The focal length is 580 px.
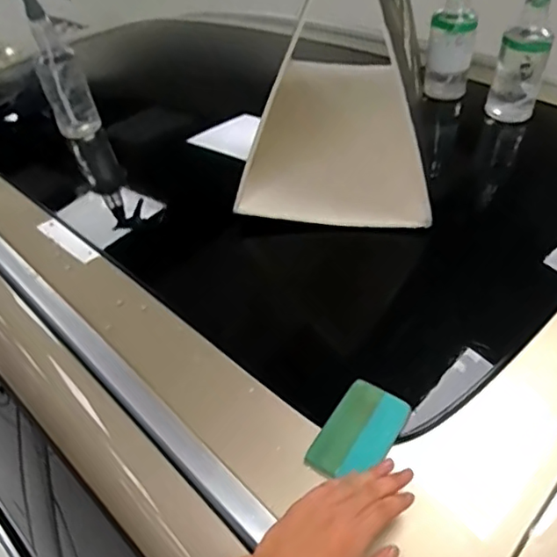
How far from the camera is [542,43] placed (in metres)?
1.048

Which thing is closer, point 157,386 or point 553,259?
point 157,386

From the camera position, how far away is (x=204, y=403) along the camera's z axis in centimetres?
80.0

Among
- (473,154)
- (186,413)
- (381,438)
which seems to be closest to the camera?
(381,438)

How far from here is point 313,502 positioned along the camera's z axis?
548mm

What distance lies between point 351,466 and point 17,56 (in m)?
1.875

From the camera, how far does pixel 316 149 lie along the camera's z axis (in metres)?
1.013

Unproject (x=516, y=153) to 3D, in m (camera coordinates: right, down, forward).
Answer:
(0.483, -0.254, 1.169)

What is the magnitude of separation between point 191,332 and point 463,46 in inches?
32.63

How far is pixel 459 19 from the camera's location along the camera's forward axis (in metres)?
1.123

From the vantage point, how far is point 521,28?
104.4 cm

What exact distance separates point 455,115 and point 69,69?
2.613 feet

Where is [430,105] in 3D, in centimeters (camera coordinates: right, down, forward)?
(32.8, -37.4, 124.6)

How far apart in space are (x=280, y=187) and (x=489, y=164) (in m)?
0.493

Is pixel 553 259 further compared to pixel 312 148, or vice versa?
pixel 553 259

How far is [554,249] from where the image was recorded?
121.0 cm

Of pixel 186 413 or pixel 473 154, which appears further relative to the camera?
pixel 473 154

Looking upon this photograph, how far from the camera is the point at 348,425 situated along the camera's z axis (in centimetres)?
64.8

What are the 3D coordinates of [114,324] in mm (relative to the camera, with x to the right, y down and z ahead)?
(-229, 64, 804)

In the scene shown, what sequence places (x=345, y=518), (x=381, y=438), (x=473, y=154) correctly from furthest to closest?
(x=473, y=154)
(x=381, y=438)
(x=345, y=518)

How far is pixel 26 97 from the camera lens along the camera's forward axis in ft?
4.852

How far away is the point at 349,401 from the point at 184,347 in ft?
0.817

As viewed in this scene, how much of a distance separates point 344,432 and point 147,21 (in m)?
1.256
